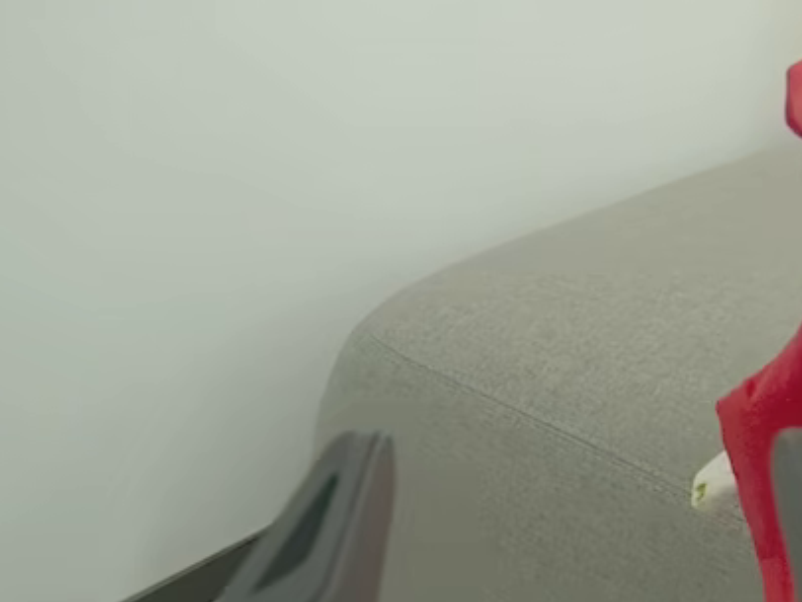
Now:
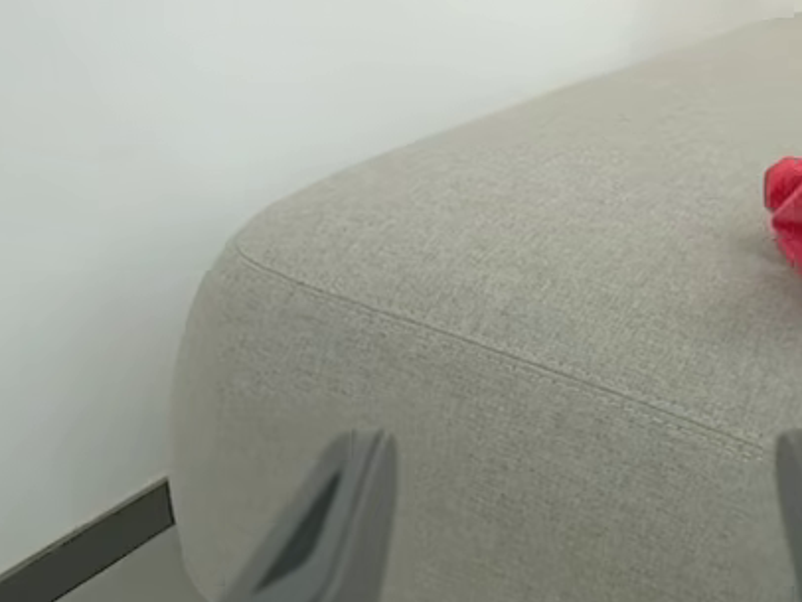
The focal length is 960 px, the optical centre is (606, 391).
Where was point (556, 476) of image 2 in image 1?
[578, 526]
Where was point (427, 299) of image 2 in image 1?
[496, 377]
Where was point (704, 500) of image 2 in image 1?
[687, 555]
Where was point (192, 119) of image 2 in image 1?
[356, 210]
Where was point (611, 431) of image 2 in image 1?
[621, 493]
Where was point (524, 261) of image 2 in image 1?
[576, 350]
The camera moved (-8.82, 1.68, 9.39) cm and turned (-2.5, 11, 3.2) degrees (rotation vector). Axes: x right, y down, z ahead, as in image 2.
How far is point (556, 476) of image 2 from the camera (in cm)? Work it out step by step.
In image 1: (578, 526)
Lens distortion: small
Without the rotation = (578, 526) rotated by (2.5, -11, -3.2) degrees = (398, 493)
Shift in x = 398 - 556 = -158 px
Pixels from centre = 398 - 606 = -208 px
Depth = (focal length × move right - pixels from centre × move ahead) / shift = (960 × (-8.82) - (-208) × 9.39) / (-158) = (-8467.2 - (-1953.12)) / (-158) = -6514.08 / (-158) = 41.2 cm
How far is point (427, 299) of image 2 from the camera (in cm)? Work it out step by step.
In image 1: (496, 377)
Lens distortion: small
Without the rotation = (496, 377) rotated by (2.5, -11, -3.2) degrees = (301, 345)
Shift in x = 301 - 427 = -126 px
Pixels from centre = 301 - 606 = -305 px
Depth = (focal length × move right - pixels from centre × move ahead) / shift = (960 × (-8.82) - (-305) × 9.39) / (-126) = (-8467.2 - (-2863.95)) / (-126) = -5603.25 / (-126) = 44.5 cm
